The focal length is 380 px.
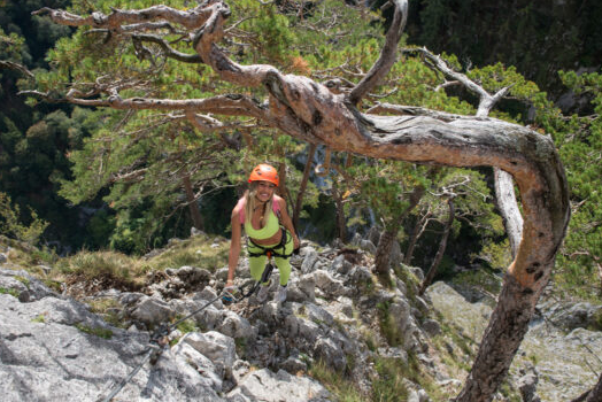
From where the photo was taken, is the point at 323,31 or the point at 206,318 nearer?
the point at 206,318

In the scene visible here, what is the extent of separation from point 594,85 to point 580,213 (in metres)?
2.79

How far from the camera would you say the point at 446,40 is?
92.5 feet

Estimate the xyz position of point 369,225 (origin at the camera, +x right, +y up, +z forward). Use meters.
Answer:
(4.06, -1.47, 22.80)

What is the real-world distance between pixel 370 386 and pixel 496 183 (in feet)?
9.83

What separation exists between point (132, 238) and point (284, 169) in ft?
22.3

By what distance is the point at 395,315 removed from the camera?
747cm

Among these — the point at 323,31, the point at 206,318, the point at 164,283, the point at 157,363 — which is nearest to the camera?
the point at 157,363

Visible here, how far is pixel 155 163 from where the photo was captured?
1065 centimetres

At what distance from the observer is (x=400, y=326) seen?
7484 mm

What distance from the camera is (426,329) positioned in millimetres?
9697

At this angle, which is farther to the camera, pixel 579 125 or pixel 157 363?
pixel 579 125

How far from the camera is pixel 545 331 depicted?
1547 cm

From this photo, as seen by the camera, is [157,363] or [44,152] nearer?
[157,363]

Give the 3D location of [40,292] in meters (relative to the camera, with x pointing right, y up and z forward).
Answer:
(-2.55, -0.89, 3.67)

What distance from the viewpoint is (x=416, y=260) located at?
25.6 metres

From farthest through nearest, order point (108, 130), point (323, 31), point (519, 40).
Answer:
point (519, 40) → point (323, 31) → point (108, 130)

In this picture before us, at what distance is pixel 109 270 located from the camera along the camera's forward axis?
5.72 metres

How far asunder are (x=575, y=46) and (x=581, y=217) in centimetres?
2552

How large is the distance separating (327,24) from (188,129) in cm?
794

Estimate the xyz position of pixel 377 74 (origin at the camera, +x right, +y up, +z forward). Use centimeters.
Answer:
(54, 90, 272)

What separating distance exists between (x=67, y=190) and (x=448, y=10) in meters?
27.0

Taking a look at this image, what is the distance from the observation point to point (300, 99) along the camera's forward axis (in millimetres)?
2455
